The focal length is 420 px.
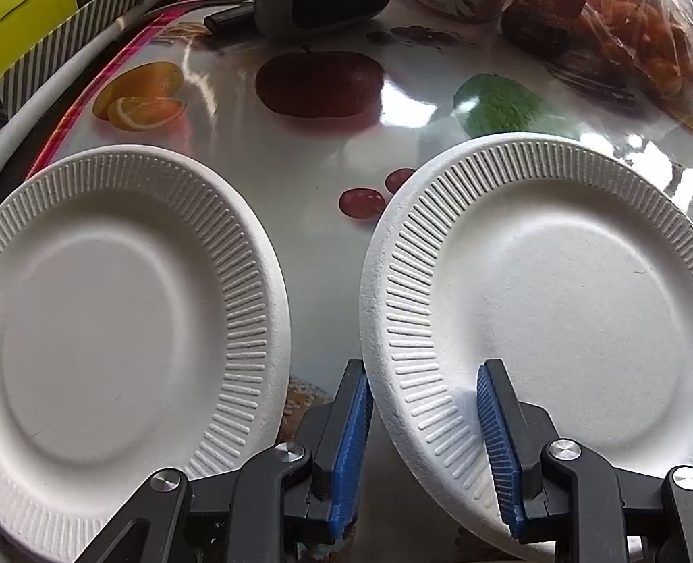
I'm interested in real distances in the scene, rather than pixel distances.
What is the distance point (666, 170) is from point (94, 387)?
0.349 metres

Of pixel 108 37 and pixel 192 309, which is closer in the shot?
pixel 192 309

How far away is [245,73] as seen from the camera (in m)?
0.235

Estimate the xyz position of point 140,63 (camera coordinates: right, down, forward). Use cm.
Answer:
(-15.6, -15.1, 24.2)

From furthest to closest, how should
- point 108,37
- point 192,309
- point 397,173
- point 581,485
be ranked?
point 108,37 > point 397,173 > point 192,309 > point 581,485

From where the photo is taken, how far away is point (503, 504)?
7.4 cm

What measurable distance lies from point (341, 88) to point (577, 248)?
0.163 m

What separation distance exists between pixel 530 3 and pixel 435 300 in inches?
11.03

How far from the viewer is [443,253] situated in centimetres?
13.8

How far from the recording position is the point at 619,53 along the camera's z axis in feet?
0.873

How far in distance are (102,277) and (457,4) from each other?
1.106 feet

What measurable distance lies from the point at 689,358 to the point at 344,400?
0.147m

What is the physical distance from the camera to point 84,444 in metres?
0.124

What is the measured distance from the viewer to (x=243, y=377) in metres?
0.131

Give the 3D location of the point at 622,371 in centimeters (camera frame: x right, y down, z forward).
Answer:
(10.2, 3.6, 12.9)

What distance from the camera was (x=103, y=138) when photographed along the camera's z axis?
201 mm

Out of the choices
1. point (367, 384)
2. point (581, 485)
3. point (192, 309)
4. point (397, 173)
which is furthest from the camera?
point (397, 173)

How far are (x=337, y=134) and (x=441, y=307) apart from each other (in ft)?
0.394

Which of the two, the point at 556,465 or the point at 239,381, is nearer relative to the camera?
the point at 556,465

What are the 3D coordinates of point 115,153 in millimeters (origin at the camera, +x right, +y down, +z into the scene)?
(-108, -55, 162)

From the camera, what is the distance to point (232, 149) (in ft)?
0.654

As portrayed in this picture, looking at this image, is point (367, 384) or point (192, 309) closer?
point (367, 384)

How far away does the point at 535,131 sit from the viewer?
0.222 m
